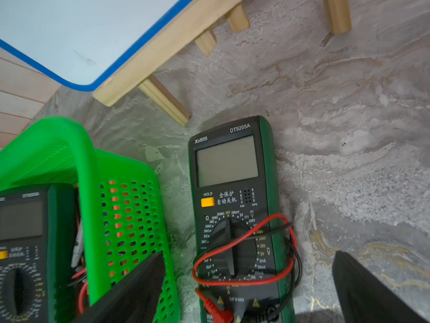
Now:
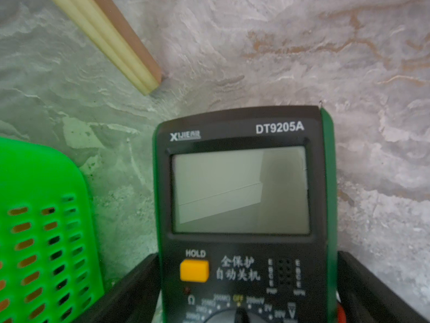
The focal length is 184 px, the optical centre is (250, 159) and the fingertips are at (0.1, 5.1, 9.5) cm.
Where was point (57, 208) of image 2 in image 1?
[146, 187]
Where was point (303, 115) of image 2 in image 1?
[249, 120]
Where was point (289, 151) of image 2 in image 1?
[246, 138]
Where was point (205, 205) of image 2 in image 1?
[211, 172]
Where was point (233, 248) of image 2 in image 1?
[224, 188]
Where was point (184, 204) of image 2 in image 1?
[202, 174]
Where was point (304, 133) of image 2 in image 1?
[250, 128]
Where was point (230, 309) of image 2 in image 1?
[224, 219]
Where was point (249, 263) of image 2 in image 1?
[231, 194]
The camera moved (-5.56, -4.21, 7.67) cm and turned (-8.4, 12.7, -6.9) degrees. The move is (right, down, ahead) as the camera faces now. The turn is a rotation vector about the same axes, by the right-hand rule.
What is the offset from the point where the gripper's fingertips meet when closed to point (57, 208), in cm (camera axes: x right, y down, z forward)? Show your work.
In image 1: (146, 187)
Lens distortion: small
Without the rotation = (146, 187) rotated by (8.4, -12.7, 6.9) degrees = (83, 145)
Disparity in y = 145 - 208 = -63 px
Pixels from centre = 145 - 159 = -14 px
Depth = (focal length * move down - pixels from centre * move ahead) / disparity = (184 * (-4.21) - (-14) * 7.67) / (-63) = (-774.64 - (-107.38)) / (-63) = -667.26 / (-63) = 10.6 cm
Right of the camera = (x - centre x) * depth / focal length = (57 - 250) * 10.6 / 184 = -11.1 cm
Down from the camera = (y - centre y) * depth / focal length = (208 - 159) * 10.6 / 184 = 2.8 cm
Offset = (right, down, depth) - fingertips = (-11.1, 2.8, 10.6) - (0.1, 5.1, 9.5) = (-11.2, -2.3, 1.1) cm
Is that point where the fingertips would close? no
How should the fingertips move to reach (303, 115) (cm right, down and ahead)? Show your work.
In image 1: (249, 120)
Lens distortion: small
Without the rotation = (249, 120) rotated by (8.4, -12.7, 6.9) degrees = (213, 87)
Disparity in x = 213 - 303 = -90 px
Pixels from centre = 213 - 250 = -37 px
Depth = (focal length * move right - pixels from centre * move ahead) / disparity = (184 * (-5.56) - (-37) * 7.67) / (-90) = (-1023.04 - (-283.79)) / (-90) = -739.25 / (-90) = 8.2 cm
Right of the camera ≈ 2.4 cm
Down from the camera ≈ -1.8 cm
Offset = (right, down, depth) - fingertips = (2.4, -1.8, 8.2) - (0.1, 5.1, 9.5) = (2.3, -6.9, -1.3) cm
Is that point where the fingertips would close? no
